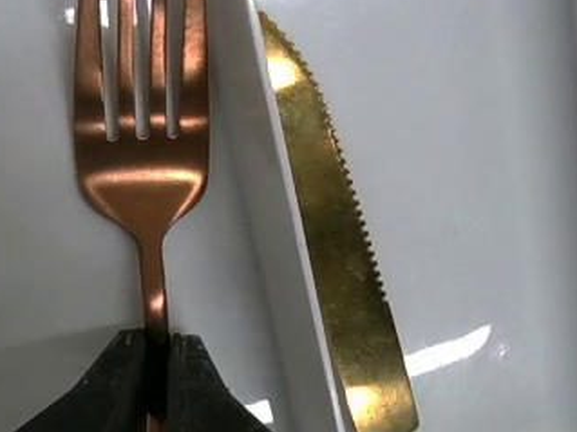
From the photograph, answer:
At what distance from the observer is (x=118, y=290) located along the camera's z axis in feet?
0.474

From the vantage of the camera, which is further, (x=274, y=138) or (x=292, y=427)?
(x=292, y=427)

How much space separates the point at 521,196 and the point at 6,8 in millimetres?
118

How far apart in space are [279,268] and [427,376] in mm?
48

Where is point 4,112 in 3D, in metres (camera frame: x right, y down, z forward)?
(-0.055, -0.020, 0.132)

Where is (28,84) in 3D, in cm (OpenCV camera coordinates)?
(-5.0, -2.5, 13.2)

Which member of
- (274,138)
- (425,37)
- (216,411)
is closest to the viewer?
(216,411)

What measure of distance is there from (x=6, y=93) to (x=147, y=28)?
0.030 m

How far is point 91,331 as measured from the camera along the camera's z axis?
144 millimetres

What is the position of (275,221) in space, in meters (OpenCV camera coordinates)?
(-0.003, 0.001, 0.146)

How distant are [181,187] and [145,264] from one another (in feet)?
0.058

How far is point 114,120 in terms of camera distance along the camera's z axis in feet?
0.444

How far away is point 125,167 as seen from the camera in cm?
13.5

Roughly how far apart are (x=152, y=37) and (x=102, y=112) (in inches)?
0.67

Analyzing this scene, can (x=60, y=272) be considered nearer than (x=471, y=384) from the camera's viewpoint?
Yes

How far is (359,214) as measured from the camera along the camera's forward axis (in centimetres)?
15.7

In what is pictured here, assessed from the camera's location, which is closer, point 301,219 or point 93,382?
point 93,382

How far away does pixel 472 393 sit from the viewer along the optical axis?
0.176 meters

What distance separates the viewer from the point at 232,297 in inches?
6.01

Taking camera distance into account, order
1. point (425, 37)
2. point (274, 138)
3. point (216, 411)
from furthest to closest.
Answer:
point (425, 37), point (274, 138), point (216, 411)

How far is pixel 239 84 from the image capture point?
0.137 metres

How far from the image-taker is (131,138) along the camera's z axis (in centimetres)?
13.5

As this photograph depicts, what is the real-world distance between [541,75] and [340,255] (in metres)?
0.059
